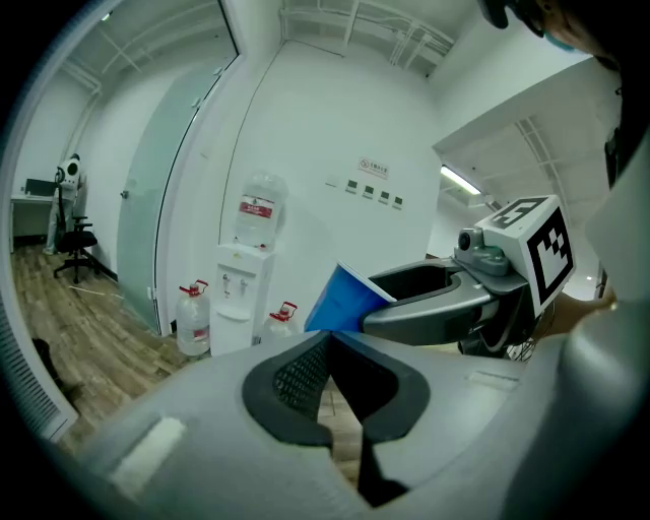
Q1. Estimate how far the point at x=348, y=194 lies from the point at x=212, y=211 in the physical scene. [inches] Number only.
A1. 40.2

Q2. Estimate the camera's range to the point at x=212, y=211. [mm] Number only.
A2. 960

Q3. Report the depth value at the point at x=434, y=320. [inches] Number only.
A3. 3.4

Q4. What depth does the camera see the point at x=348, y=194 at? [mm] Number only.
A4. 1071

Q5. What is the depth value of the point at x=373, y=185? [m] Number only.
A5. 1.079

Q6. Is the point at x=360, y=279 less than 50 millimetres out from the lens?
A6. Nope.

